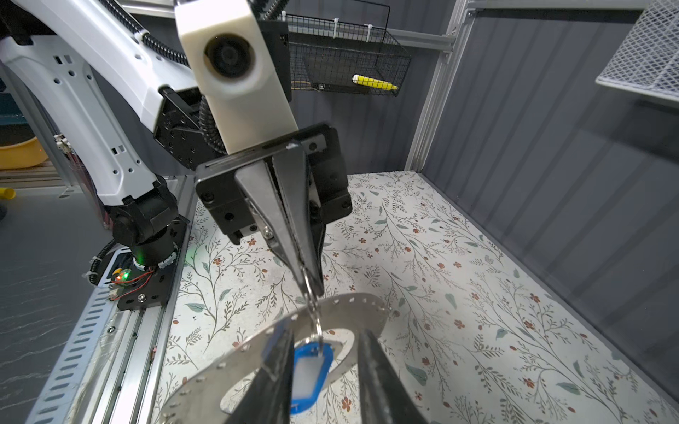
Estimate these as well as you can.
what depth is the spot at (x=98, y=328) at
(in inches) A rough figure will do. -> Roughly 14 in.
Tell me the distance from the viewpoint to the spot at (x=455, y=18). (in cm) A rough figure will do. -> Roughly 65 cm.
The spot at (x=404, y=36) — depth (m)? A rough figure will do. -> Roughly 0.63 m.
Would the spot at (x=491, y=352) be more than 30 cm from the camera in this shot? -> Yes.
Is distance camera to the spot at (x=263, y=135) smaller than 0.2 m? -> Yes.
